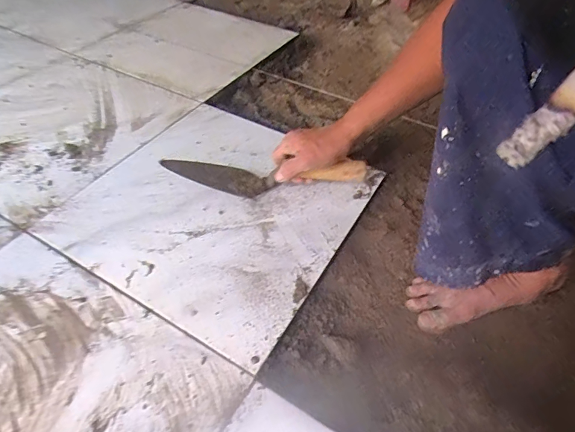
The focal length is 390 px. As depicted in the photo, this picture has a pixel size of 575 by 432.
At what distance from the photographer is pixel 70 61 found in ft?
3.05

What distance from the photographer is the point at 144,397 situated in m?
0.41

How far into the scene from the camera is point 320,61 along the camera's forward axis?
1032 millimetres

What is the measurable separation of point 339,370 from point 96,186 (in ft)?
1.52

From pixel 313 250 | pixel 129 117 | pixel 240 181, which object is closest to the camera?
pixel 313 250

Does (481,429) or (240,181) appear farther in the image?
(240,181)

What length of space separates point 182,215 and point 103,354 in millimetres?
215

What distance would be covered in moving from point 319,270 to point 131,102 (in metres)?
0.54

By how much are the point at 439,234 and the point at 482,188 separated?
0.06m

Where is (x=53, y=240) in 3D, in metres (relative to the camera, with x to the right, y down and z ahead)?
(-0.327, 0.034, 0.545)

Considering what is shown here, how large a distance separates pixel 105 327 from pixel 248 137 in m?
0.39

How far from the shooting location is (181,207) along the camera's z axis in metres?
0.59

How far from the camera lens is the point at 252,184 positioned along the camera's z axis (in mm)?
595

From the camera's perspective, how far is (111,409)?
1.313 feet

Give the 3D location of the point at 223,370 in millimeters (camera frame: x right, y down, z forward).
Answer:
(-71, 171, 430)

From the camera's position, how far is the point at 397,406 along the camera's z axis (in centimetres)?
42.9

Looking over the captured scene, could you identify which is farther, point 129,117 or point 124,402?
point 129,117

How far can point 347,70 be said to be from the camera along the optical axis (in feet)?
3.40

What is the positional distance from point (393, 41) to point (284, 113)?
0.55 m

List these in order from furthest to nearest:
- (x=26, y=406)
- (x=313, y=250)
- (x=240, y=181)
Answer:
(x=240, y=181), (x=313, y=250), (x=26, y=406)

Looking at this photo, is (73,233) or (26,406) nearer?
(26,406)

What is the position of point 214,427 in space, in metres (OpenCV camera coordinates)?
(-0.073, 0.212, 0.392)

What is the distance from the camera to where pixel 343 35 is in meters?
1.14
